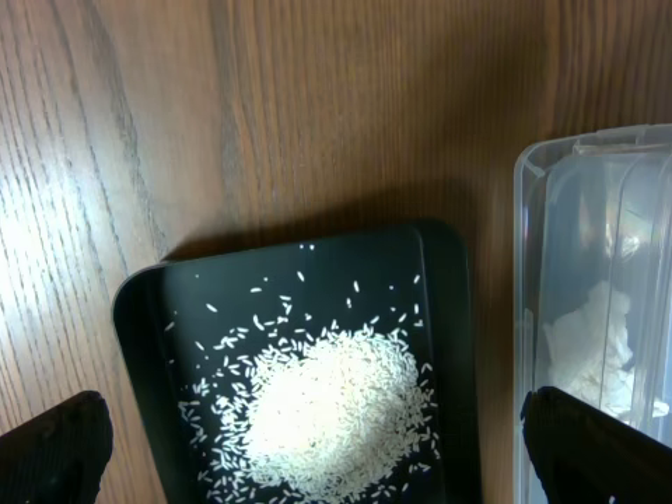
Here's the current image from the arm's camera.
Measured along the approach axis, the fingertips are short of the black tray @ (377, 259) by 17.9 centimeters.
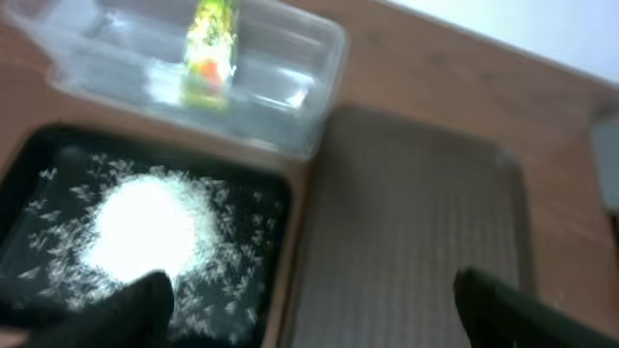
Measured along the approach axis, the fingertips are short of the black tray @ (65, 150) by 24.7 centimeters.
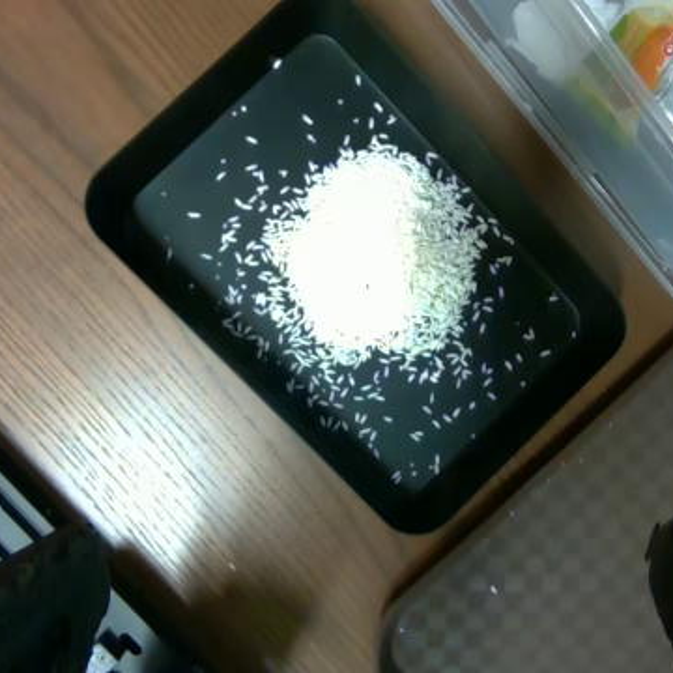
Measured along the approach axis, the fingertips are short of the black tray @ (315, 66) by 32.6 centimeters.
